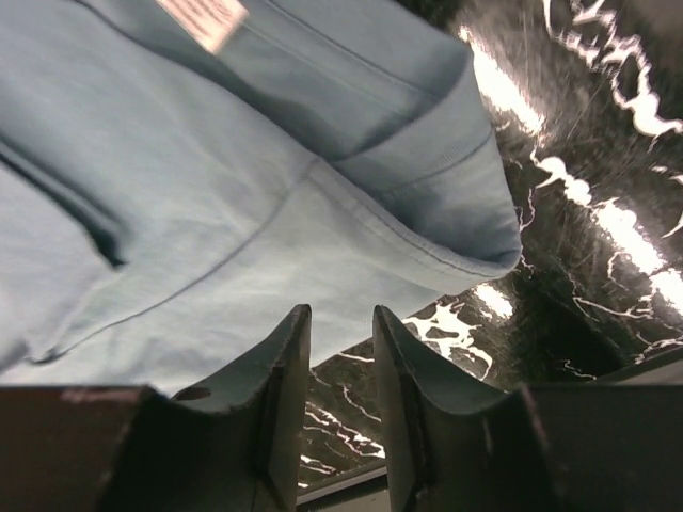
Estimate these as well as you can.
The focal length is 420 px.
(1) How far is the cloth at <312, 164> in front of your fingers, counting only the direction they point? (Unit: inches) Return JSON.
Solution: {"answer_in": 2.1}
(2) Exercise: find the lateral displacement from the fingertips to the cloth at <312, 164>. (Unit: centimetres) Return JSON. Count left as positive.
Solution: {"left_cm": 1.1}
